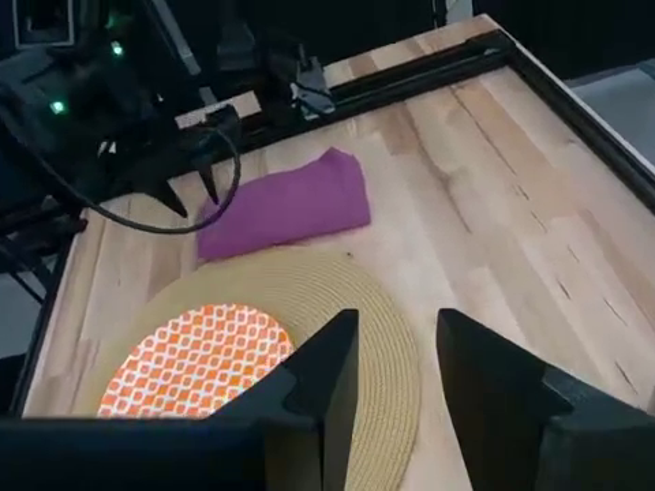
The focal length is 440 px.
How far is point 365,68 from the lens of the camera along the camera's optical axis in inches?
30.88

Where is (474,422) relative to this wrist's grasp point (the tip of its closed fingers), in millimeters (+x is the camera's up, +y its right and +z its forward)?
(-13, 10, -29)

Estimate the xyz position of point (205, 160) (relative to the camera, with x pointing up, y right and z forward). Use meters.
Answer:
(0.094, -0.134, 0.497)

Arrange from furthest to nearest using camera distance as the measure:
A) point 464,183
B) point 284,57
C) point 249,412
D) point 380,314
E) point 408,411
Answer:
point 284,57, point 464,183, point 380,314, point 408,411, point 249,412

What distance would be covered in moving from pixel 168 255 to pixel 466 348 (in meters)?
0.58

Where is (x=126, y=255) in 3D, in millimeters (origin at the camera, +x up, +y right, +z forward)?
(-14, -280, 633)

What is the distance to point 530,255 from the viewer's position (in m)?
0.46

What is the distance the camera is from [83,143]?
0.42 m

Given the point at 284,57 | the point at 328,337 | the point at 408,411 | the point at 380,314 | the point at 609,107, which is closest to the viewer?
the point at 328,337

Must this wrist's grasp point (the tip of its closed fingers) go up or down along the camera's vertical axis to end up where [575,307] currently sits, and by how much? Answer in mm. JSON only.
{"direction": "down", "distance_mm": 40}

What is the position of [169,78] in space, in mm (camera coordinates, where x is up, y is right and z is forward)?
(526, -494, 1419)

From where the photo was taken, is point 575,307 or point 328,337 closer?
point 328,337

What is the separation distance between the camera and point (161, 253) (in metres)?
0.62

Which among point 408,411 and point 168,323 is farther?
point 168,323

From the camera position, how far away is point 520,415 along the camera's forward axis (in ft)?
0.20

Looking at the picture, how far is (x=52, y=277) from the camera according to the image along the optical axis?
0.65 meters

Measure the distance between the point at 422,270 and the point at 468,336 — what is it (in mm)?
403

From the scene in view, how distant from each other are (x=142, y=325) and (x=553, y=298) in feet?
1.50

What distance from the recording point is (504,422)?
6.7 centimetres

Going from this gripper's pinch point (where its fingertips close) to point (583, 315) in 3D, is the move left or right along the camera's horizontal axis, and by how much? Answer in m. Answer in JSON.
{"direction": "right", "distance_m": 0.223}

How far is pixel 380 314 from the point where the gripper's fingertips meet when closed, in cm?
35.6

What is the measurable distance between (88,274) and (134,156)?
268 mm

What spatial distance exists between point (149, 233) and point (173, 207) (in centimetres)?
13.2

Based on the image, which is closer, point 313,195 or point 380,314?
point 380,314

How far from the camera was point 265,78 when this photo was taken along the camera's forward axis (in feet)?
2.06

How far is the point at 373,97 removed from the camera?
0.70 metres

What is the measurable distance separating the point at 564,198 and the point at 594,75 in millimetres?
1582
